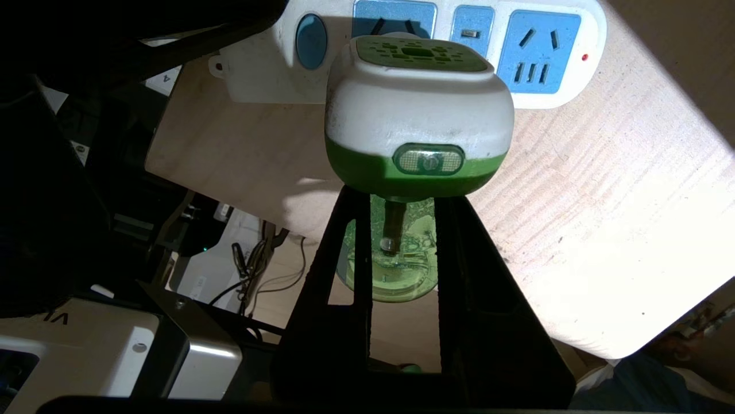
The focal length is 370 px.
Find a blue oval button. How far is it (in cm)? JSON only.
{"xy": [310, 30], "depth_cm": 16.3}
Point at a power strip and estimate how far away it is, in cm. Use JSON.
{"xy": [537, 38], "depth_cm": 16.7}
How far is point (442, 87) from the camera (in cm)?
9.0
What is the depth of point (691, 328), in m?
1.646
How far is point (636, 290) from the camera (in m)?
0.327
